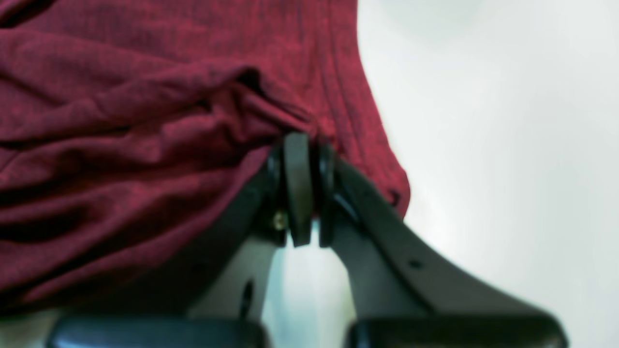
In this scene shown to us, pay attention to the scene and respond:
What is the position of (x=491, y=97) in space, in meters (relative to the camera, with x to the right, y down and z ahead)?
(0.115, -0.049, 0.168)

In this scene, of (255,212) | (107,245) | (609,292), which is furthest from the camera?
(609,292)

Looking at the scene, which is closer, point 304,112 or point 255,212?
point 255,212

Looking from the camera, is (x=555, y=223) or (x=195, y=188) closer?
(x=195, y=188)

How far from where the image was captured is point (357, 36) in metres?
0.157

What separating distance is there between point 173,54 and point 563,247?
0.239m

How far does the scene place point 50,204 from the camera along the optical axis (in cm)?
10.9

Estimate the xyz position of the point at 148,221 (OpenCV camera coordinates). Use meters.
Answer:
(-0.070, 0.020, 0.115)

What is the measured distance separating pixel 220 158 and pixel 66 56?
0.085 metres

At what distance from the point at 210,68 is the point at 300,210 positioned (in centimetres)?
8.3

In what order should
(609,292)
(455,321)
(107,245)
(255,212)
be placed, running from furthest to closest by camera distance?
1. (609,292)
2. (107,245)
3. (255,212)
4. (455,321)

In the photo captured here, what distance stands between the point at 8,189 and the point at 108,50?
73mm

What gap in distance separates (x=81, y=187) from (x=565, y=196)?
0.260m

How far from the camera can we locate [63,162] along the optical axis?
4.46 inches

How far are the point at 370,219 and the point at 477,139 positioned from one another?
0.125 m

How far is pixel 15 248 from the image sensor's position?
0.105 meters

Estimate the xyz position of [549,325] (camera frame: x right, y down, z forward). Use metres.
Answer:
(0.035, 0.022, 0.039)

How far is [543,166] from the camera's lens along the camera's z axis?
162 millimetres

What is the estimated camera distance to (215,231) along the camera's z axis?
0.226ft

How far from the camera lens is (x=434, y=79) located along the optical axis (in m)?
0.165

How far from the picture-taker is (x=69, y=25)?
0.130 meters

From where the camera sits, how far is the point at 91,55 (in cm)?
12.4
